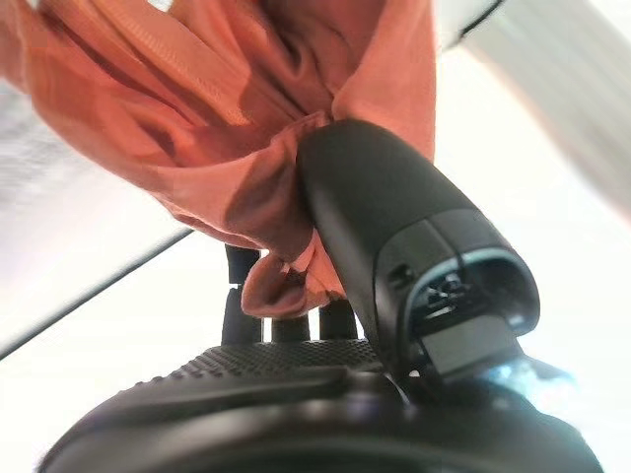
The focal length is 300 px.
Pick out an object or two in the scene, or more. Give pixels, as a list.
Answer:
- orange cloth (197, 108)

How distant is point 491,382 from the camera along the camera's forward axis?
0.05m

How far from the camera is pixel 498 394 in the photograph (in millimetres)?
47
